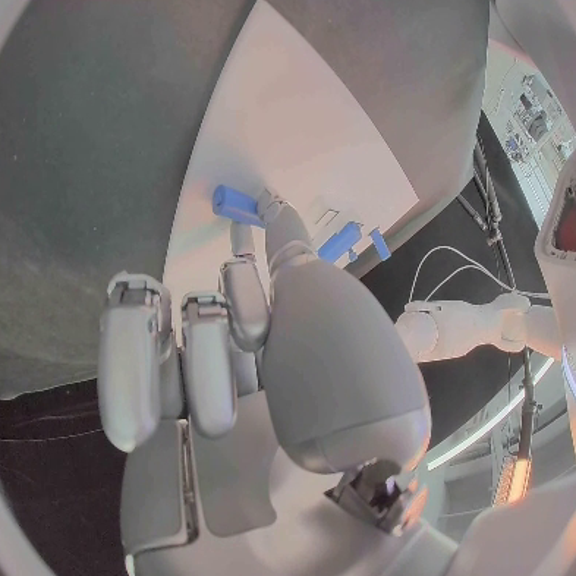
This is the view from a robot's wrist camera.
Question: Which is farther out, the point at [465, 277] or the point at [137, 264]?
Answer: the point at [465, 277]

Question: i need the depth for the point at [178, 131]
In inches, please.
Answer: 2.8 inches

Question: In this picture, how far from the camera is the point at [279, 109], in inches?
Answer: 3.2 inches

